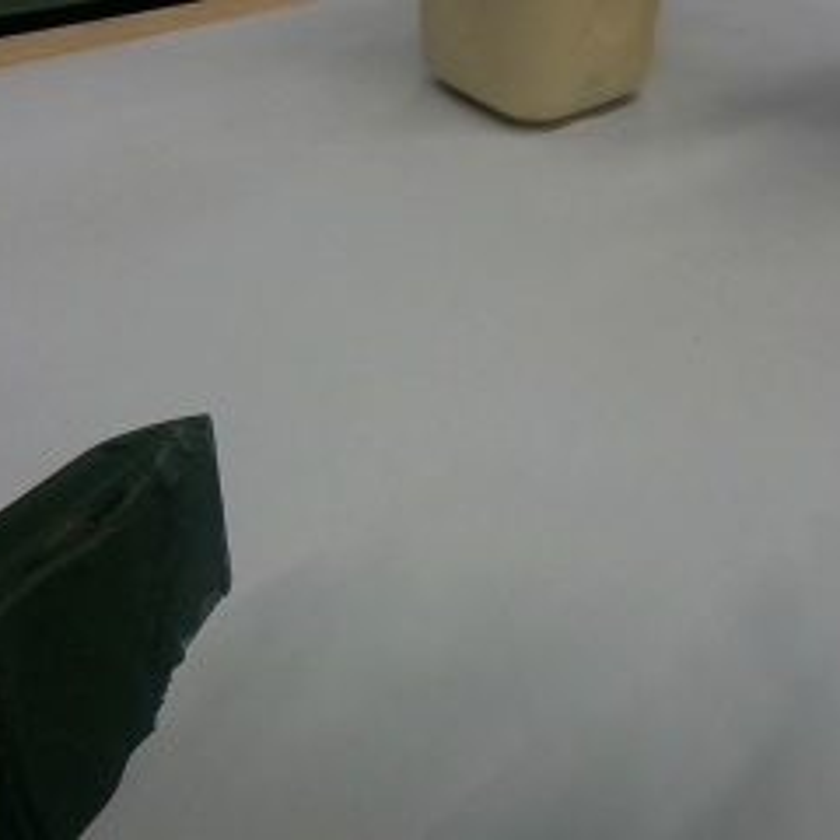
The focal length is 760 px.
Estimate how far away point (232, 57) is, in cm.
35.7
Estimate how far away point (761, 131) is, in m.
0.334
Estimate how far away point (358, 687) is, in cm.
14.7
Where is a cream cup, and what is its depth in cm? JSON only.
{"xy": [544, 61], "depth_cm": 29.4}
